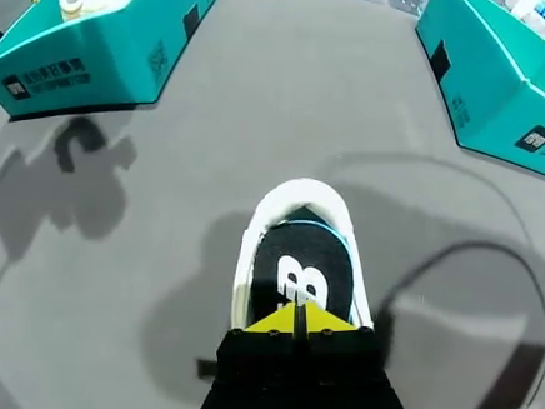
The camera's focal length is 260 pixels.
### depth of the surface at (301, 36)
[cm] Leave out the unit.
34.6

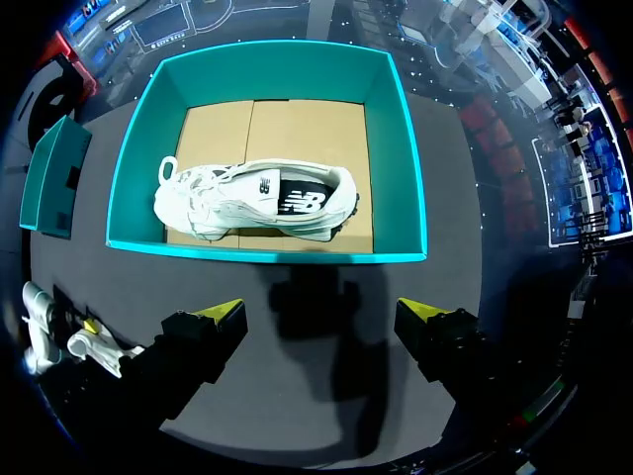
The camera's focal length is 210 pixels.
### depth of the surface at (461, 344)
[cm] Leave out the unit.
6.1

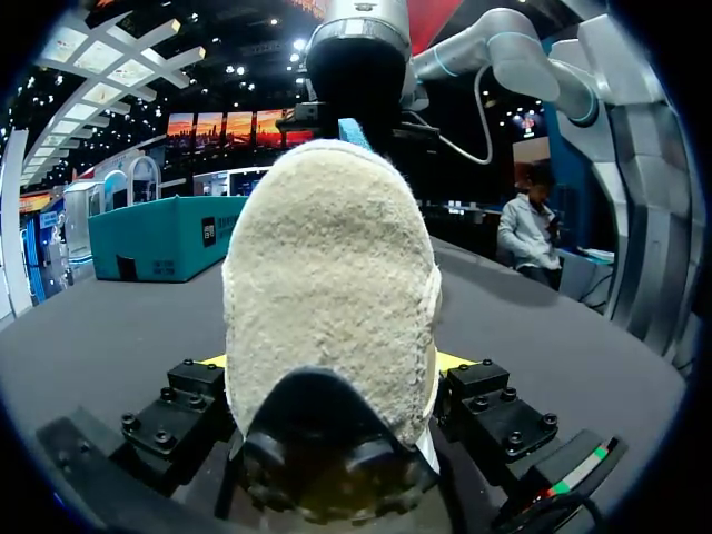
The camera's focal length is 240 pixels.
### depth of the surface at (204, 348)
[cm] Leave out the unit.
16.6

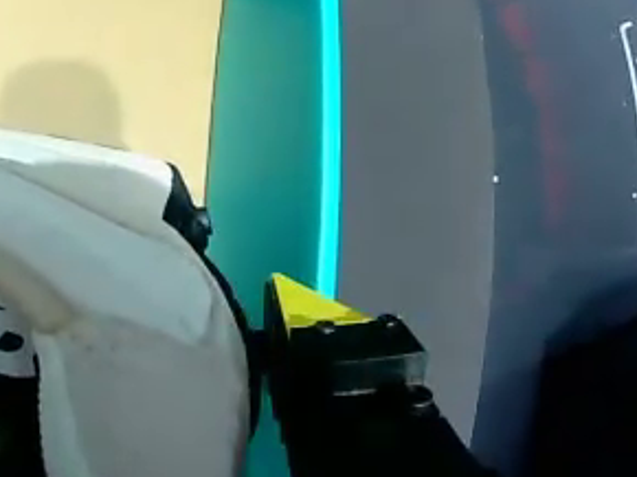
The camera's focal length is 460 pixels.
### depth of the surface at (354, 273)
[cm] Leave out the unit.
34.7

